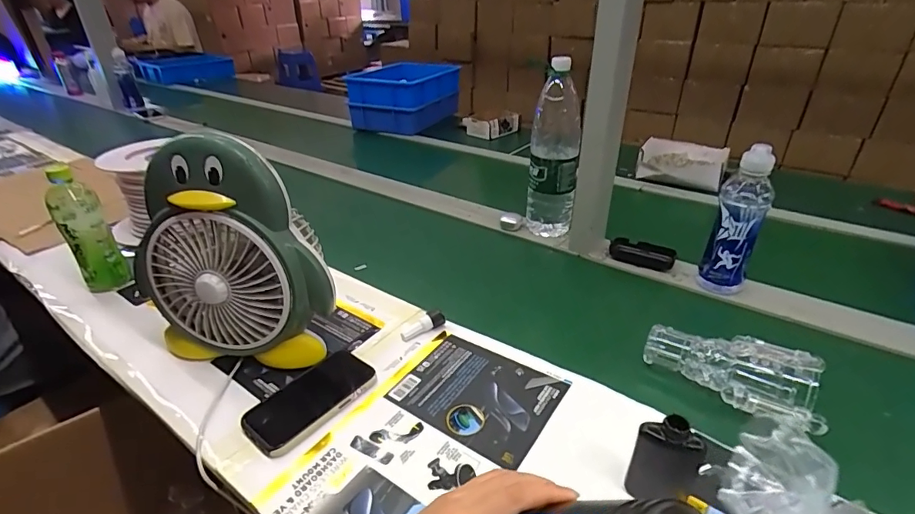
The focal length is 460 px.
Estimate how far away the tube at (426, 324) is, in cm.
66.8
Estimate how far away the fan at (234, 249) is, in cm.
59.4
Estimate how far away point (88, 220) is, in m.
0.713
